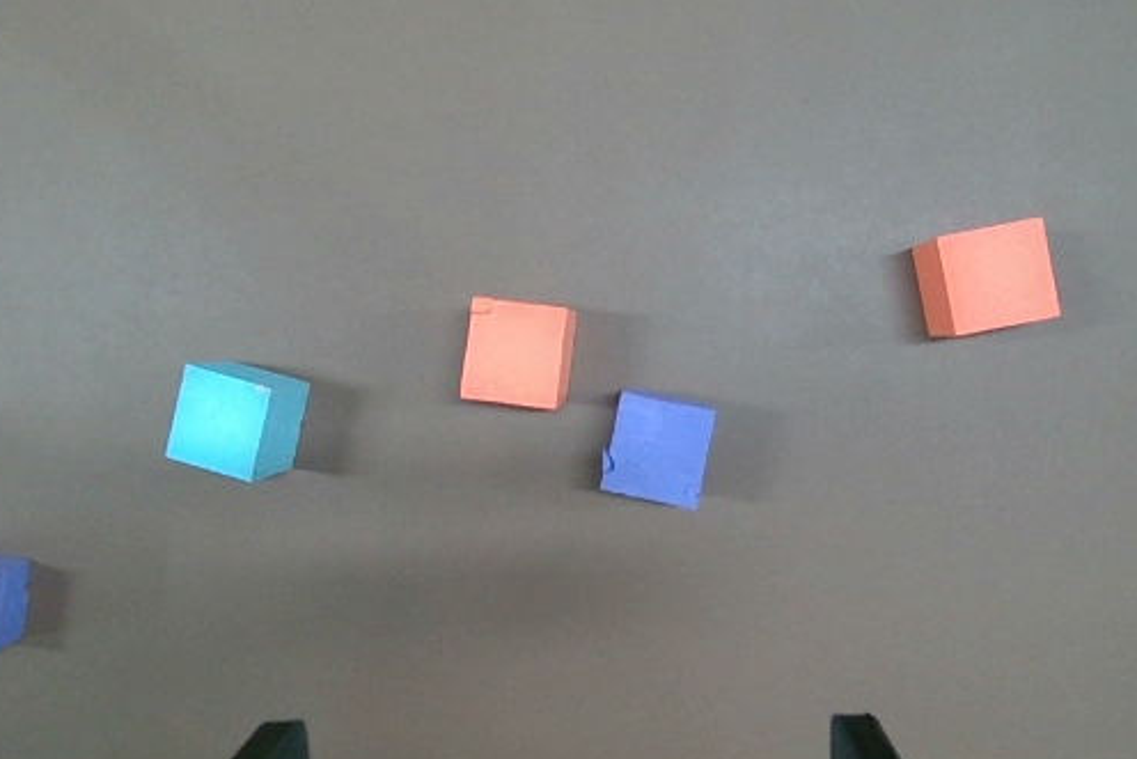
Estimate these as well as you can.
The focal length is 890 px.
To place a cup beside the blue cube at (241, 413) on the side away from the orange cube at (984, 280), should it go left or right of the blue cube at (241, 413) in the image? -> left
If a person described the orange cube at (984, 280) as being to the left of the blue cube at (241, 413) here, did they get it right? -> no
